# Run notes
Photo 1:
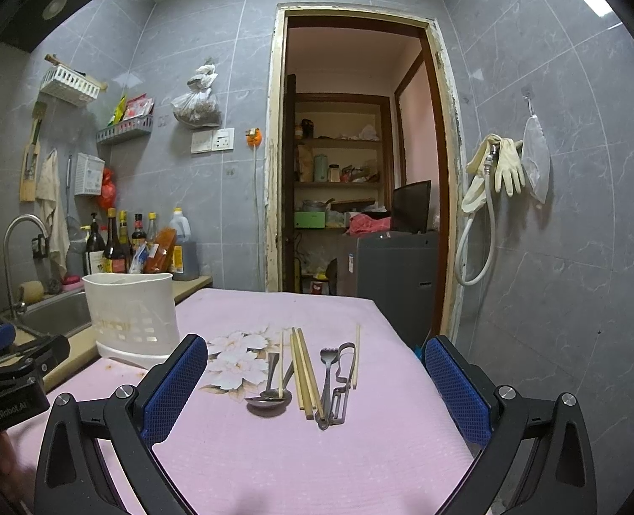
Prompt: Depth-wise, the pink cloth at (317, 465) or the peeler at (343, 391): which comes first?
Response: The pink cloth

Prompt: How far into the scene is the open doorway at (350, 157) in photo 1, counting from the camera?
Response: Approx. 2167 mm

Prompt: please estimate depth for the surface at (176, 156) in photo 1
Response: Approx. 843 mm

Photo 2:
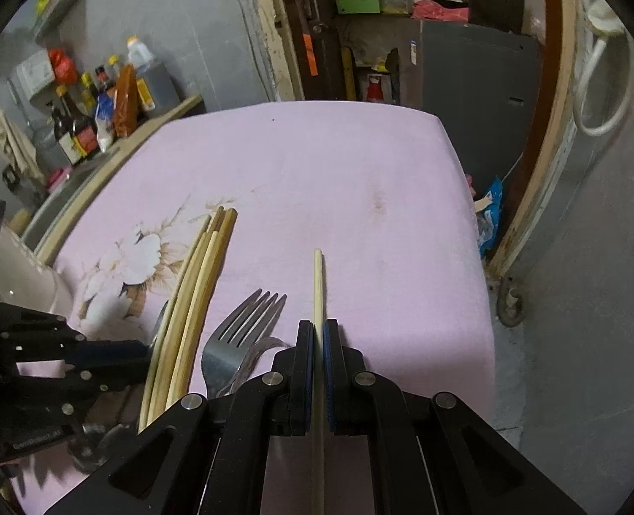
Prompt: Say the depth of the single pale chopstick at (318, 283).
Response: Approx. 140 mm

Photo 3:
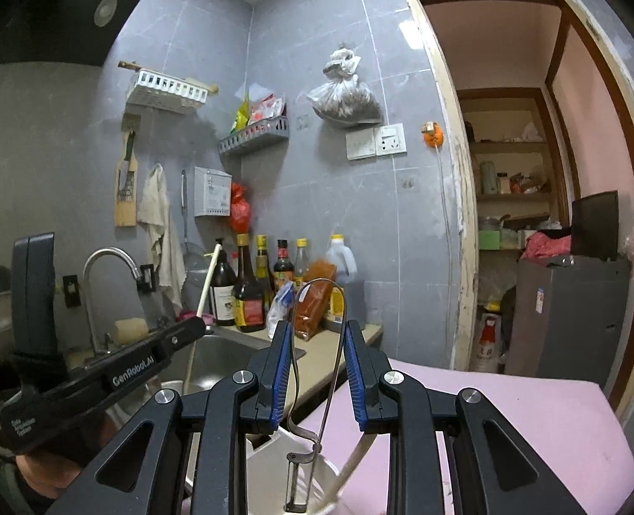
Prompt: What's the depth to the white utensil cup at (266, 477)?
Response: Approx. 133 mm

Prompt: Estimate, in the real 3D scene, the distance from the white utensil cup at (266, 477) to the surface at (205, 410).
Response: Approx. 126 mm

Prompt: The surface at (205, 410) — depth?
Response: Approx. 66 mm

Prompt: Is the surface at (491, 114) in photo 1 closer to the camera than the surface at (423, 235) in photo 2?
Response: No

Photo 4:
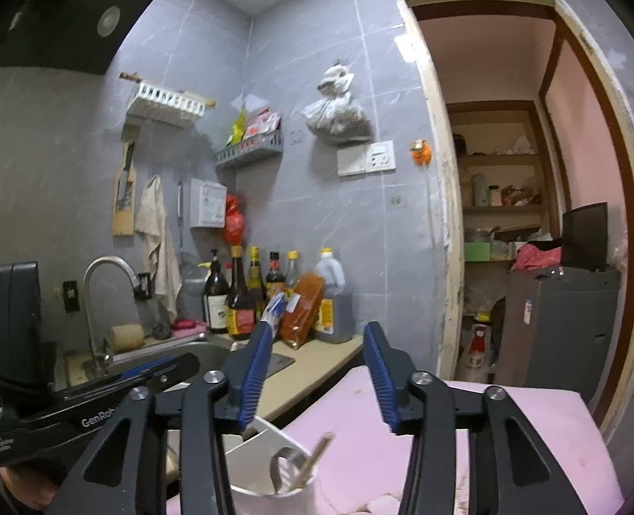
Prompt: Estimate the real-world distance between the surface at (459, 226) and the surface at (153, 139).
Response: Approx. 947 mm

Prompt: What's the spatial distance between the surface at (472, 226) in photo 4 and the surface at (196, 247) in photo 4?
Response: Approx. 1758 mm

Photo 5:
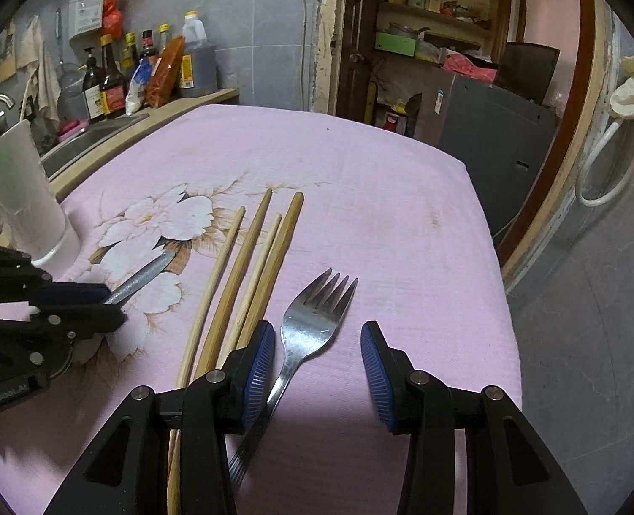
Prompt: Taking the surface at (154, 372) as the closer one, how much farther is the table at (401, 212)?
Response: Approx. 98 mm

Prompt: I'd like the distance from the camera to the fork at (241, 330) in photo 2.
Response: Approx. 131 mm

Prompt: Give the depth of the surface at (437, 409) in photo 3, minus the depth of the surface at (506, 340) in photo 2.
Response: -673 mm

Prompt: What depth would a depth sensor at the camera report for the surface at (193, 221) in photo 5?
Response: Approx. 181 mm

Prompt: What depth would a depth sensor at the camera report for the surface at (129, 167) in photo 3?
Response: Approx. 566 mm

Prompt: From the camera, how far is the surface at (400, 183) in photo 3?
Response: Approx. 632 mm

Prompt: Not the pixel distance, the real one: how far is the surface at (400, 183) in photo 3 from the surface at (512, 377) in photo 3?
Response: Approx. 519 mm

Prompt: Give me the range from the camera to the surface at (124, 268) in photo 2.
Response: Approx. 180 mm

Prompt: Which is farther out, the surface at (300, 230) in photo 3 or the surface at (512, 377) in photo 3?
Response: The surface at (300, 230) in photo 3

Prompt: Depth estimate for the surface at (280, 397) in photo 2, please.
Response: Approx. 74 mm

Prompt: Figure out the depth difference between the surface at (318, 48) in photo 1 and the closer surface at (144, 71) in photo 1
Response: Approx. 830 mm

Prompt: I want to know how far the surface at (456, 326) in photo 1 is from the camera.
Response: Approx. 941 mm

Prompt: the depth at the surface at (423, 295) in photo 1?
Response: Approx. 1322 mm

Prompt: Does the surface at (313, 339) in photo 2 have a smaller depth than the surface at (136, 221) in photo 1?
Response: Yes

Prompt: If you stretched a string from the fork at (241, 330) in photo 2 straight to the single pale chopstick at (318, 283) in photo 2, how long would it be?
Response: Approx. 49 mm

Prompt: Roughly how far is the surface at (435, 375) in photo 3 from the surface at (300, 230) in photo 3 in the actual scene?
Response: Approx. 580 mm

